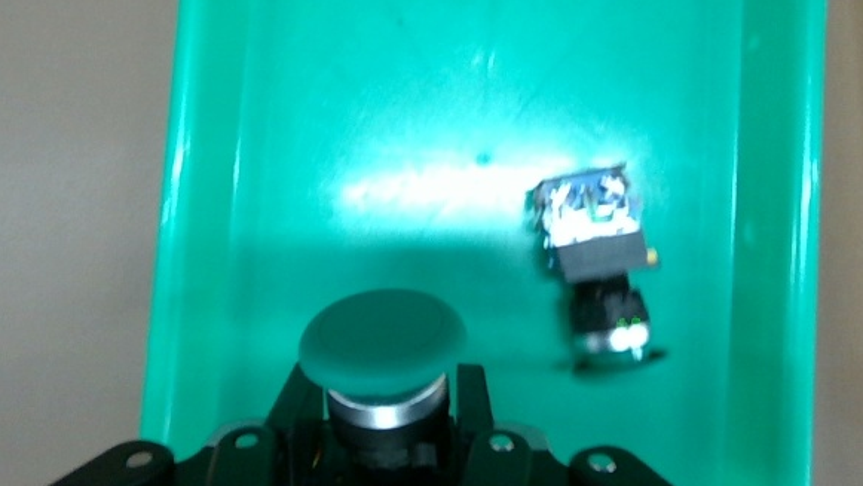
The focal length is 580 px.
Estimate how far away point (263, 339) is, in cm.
24.2
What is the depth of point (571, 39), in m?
0.24
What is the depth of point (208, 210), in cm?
23.3
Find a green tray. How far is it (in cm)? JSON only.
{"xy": [434, 23], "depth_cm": 24.7}
